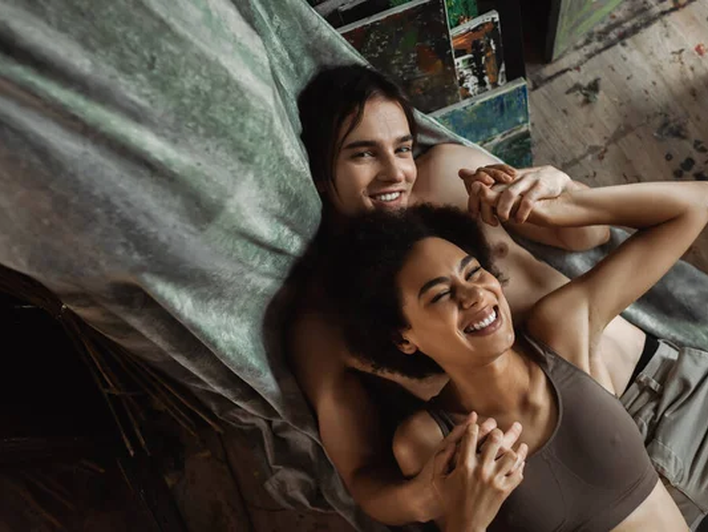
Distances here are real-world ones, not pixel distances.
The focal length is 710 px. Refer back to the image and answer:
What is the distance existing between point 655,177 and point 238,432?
157 centimetres

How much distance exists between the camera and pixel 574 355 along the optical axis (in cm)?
152

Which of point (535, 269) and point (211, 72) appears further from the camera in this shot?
point (535, 269)

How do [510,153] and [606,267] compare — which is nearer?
[606,267]

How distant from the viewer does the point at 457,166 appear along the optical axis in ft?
5.84

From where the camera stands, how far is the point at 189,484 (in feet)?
7.47

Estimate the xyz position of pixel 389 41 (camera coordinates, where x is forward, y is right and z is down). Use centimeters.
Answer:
(184, 9, -58)

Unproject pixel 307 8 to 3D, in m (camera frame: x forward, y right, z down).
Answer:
(1.59, -0.10, -0.58)

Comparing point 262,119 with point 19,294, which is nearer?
point 262,119

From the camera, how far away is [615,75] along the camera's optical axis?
2399 millimetres

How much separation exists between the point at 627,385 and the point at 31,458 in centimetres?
146

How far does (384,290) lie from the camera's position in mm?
1461

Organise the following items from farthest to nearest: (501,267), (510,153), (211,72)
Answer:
1. (510,153)
2. (501,267)
3. (211,72)

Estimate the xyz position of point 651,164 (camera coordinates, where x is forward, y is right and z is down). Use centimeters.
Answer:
(231, 96, -33)

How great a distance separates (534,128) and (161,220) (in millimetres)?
1570

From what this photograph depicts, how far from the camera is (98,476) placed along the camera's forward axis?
2.00m

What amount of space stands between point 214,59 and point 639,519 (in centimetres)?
122

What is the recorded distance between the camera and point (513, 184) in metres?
1.48

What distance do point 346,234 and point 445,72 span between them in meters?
0.65

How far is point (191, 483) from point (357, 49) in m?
1.43

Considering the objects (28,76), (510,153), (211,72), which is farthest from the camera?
(510,153)

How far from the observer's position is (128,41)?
42.6 inches

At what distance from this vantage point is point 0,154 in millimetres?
1020
